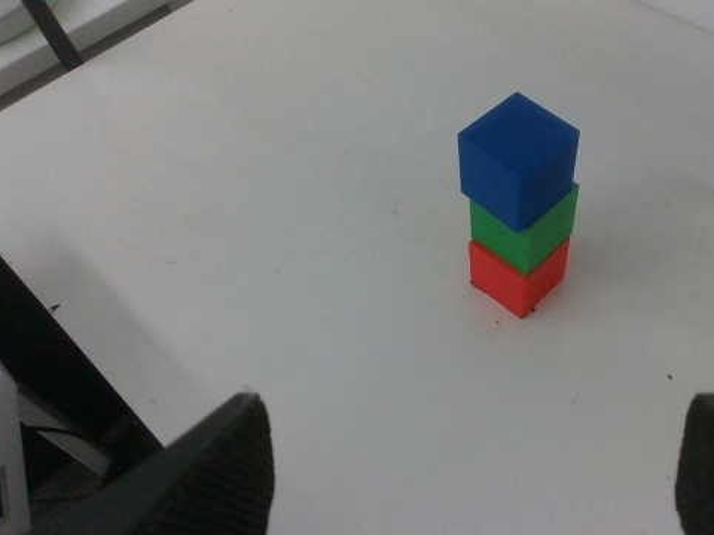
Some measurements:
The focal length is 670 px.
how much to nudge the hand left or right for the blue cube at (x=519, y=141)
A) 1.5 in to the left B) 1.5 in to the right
B
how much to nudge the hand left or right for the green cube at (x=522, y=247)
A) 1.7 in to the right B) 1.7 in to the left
A
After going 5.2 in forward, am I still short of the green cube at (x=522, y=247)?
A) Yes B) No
A
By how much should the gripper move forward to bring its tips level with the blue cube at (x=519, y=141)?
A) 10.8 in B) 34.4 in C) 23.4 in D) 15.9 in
A
